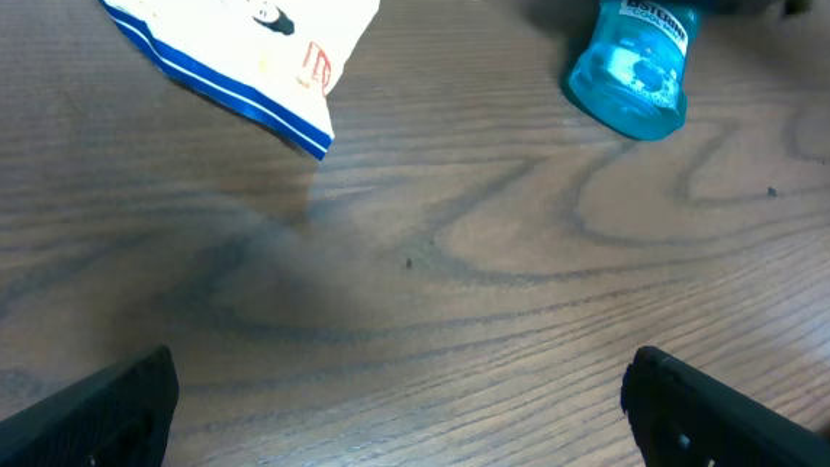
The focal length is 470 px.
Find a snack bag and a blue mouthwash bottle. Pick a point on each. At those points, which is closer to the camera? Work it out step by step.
Snack bag: pixel (247, 16), depth ~ 18.8 cm
Blue mouthwash bottle: pixel (629, 73), depth ~ 28.4 cm
Compare the depths: 18.8 < 28.4
Closer to the camera: snack bag
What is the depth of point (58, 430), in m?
0.07
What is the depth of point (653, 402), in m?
0.09
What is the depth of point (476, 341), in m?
0.23
